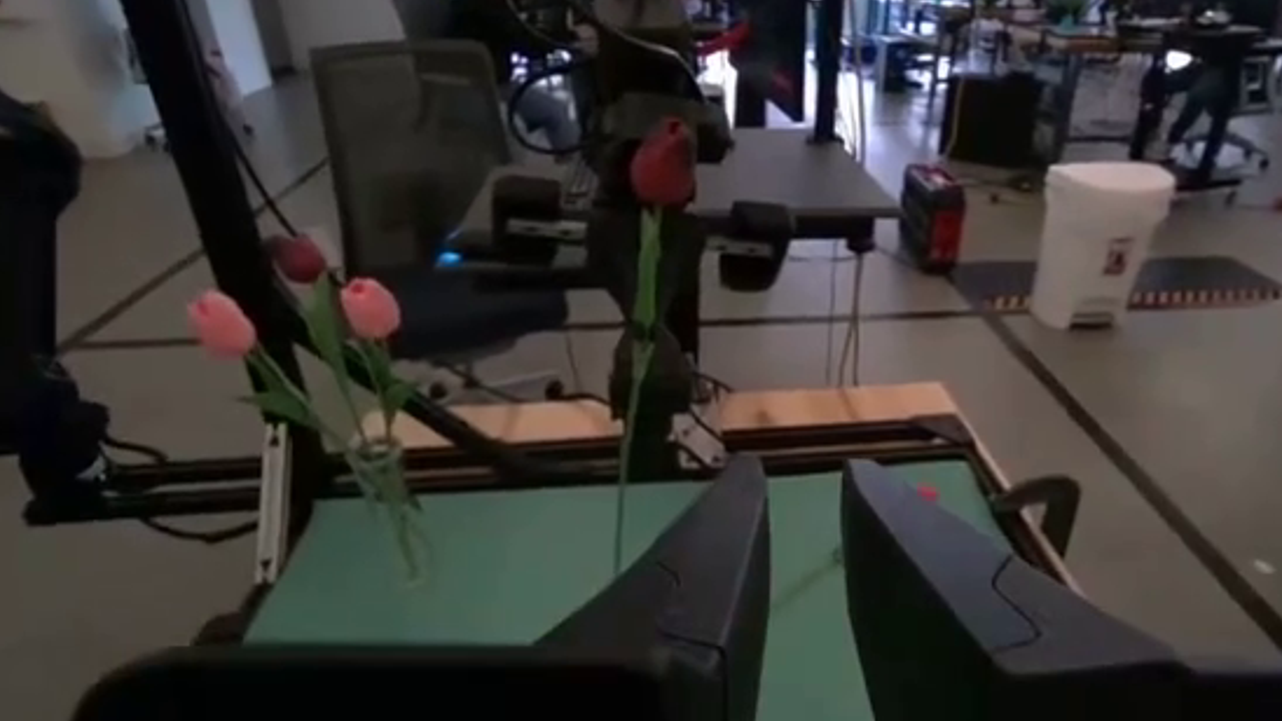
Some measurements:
- Could you tell me the width of the red tulip at (665,155)? [cm] Return JSON.
- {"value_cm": 3.5}
- If I'm looking through this camera, how far away is the red tulip at (665,155)? [cm] Return JSON.
- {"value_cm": 42.7}
